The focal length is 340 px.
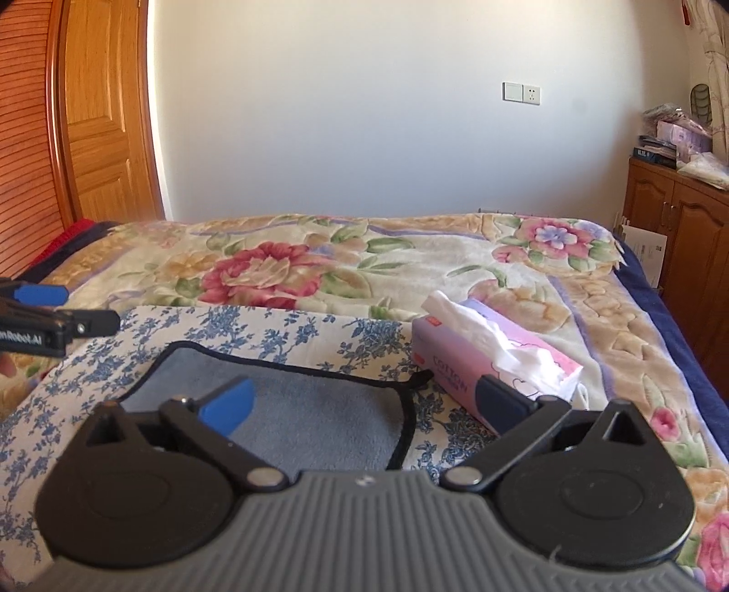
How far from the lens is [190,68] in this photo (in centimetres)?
129.4

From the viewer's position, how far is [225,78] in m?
1.315

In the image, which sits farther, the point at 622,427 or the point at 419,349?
the point at 419,349

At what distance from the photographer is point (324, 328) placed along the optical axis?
1.374ft

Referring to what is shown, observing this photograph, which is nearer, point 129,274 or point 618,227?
point 129,274

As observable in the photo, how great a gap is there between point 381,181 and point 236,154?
30.01 inches

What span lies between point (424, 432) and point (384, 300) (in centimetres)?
26.6

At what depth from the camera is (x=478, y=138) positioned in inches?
50.83

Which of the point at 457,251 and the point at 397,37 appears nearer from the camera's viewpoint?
the point at 457,251

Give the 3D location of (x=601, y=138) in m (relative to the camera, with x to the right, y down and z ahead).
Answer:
(1.064, -0.731, 1.128)

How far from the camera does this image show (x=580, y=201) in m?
1.301

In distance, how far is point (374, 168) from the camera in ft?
4.771

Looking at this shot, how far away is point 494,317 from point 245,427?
26.2 cm

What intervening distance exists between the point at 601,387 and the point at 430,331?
0.740 ft

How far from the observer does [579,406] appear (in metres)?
0.268

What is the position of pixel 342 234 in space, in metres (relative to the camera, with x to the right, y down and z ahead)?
(-0.054, -0.144, 0.748)

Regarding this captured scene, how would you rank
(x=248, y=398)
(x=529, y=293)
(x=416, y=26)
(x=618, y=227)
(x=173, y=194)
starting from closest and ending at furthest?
(x=248, y=398) → (x=529, y=293) → (x=416, y=26) → (x=618, y=227) → (x=173, y=194)

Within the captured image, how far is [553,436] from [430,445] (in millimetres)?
211

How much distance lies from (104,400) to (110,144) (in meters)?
1.627

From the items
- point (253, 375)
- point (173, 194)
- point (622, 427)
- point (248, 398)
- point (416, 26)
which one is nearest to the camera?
point (622, 427)

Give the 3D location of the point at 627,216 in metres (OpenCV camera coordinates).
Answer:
(1.234, -0.389, 1.213)

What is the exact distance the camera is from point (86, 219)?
74.6cm

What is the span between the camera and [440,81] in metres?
1.196
